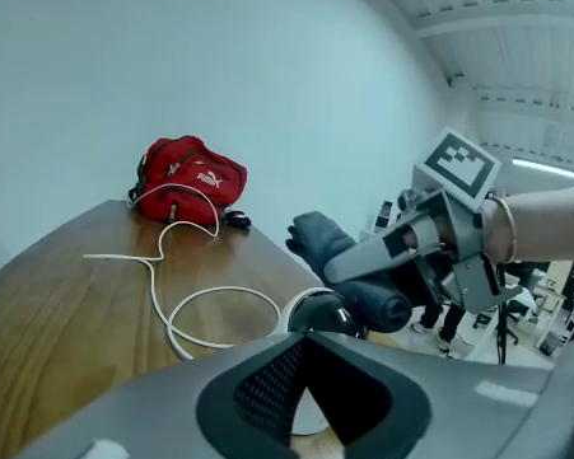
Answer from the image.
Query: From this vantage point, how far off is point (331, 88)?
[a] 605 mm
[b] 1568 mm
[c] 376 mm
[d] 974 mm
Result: [d] 974 mm
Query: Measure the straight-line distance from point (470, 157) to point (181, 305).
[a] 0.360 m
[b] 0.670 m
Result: [a] 0.360 m
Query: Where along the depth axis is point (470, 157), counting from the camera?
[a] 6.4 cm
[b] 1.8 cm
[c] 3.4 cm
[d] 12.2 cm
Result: [d] 12.2 cm
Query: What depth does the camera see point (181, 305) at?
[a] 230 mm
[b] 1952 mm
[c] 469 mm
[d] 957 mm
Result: [a] 230 mm
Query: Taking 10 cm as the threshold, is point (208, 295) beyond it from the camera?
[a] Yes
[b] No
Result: [a] Yes
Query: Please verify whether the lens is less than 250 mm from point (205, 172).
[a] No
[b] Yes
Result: [a] No
